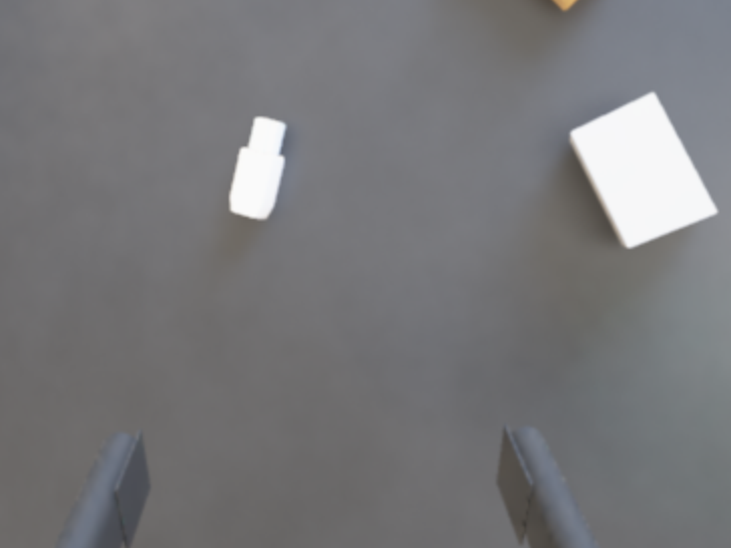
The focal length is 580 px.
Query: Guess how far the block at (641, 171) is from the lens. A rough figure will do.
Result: Roughly 8in.
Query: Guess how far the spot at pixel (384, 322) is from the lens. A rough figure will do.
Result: Roughly 10in.
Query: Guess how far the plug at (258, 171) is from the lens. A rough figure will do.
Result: Roughly 10in.
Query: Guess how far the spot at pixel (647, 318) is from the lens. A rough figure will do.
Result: Roughly 9in.
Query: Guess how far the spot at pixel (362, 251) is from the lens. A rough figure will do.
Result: Roughly 10in.
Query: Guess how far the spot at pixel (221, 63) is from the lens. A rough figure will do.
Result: Roughly 11in.
